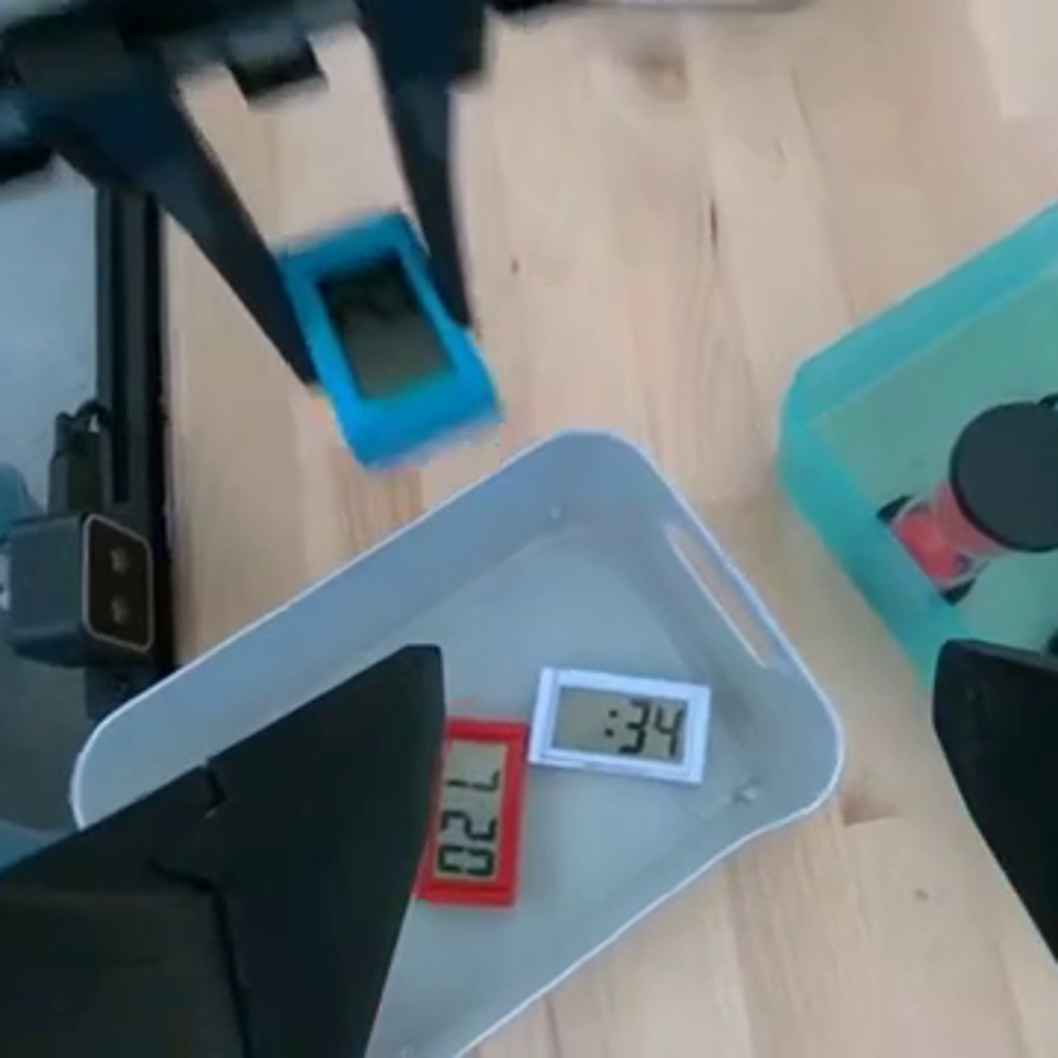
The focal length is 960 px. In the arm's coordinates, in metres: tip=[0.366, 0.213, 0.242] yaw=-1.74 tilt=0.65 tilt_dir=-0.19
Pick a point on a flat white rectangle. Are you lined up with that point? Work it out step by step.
Flat white rectangle: at (621, 724)
Where the gripper would land, going straight down: (632, 769)
Gap right in the picture ≈ -0.005 m
Gap up in the picture ≈ 0.015 m
Picture right, in the arm's axes = (cos(yaw), sin(yaw)) = (cos(-1.74), sin(-1.74)) = (-0.168, -0.986)
Picture up, in the arm's axes = (-sin(yaw), cos(yaw)) = (0.986, -0.168)
Move = gap right · picture right + gap up · picture up = -0.005 · (-0.168, -0.986) + 0.015 · (0.986, -0.168) = (0.016, 0.002) m
Target = tip + move = (0.366, 0.213) + (0.016, 0.002) = (0.382, 0.215) m
Distance to move = √(0.016² + 0.002²) = 0.016 m
Lined up (within 0.02 m)? 0.016 < 0.02, so yes
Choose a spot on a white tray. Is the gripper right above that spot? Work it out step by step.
White tray: at (692, 603)
Where the gripper would land, going straight down: (632, 769)
Gap right in the picture ≈ 0.020 m
Gap up in the picture ≈ 0.056 m
Picture right, in the arm's axes = (cos(yaw), sin(yaw)) = (cos(-1.74), sin(-1.74)) = (-0.168, -0.986)
Picture up, in the arm's axes = (-sin(yaw), cos(yaw)) = (0.986, -0.168)
Move = gap right · picture right + gap up · picture up = 0.020 · (-0.168, -0.986) + 0.056 · (0.986, -0.168) = (0.052, -0.029) m
Target = tip + move = (0.366, 0.213) + (0.052, -0.029) = (0.418, 0.184) m
Distance to move = √(0.052² + (-0.029)²) = 0.060 m
Lined up (within 0.02 m)? 0.060 ≥ 0.02, so no
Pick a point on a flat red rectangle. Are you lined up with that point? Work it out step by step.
Flat red rectangle: at (465, 812)
Where the gripper would land, going straight down: (632, 769)
Gap right in the picture ≈ -0.059 m
Gap up in the picture ≈ -0.016 m
Picture right, in the arm's axes = (cos(yaw), sin(yaw)) = (cos(-1.74), sin(-1.74)) = (-0.168, -0.986)
Picture up, in the arm's axes = (-sin(yaw), cos(yaw)) = (0.986, -0.168)
Move = gap right · picture right + gap up · picture up = -0.059 · (-0.168, -0.986) + (-0.016) · (0.986, -0.168) = (-0.006, 0.061) m
Target = tip + move = (0.366, 0.213) + (-0.006, 0.061) = (0.360, 0.274) m
Distance to move = √((-0.006)² + 0.061²) = 0.061 m
Lined up (within 0.02 m)? 0.061 ≥ 0.02, so no
